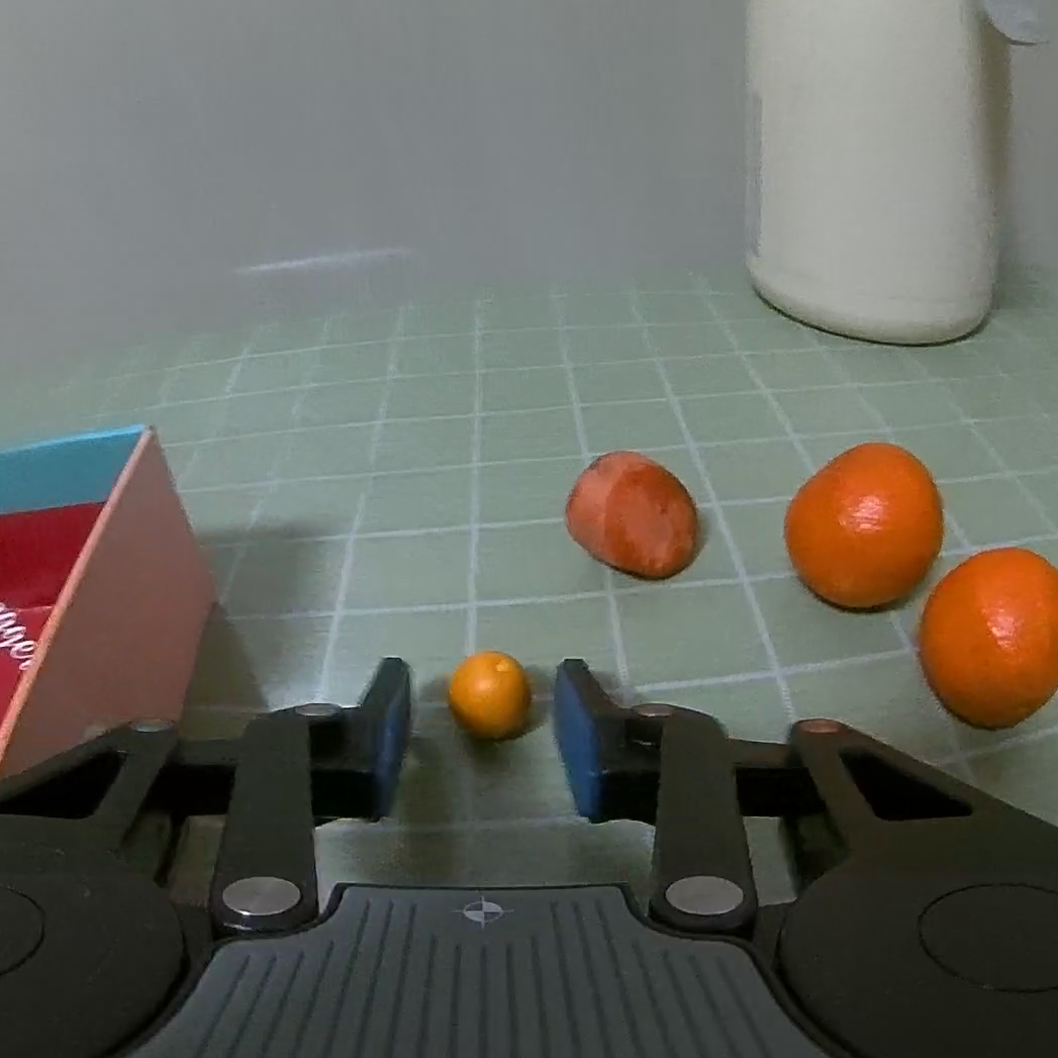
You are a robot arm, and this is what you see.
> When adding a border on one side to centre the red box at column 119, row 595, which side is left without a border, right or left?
Right
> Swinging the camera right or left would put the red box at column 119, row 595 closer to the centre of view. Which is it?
Left
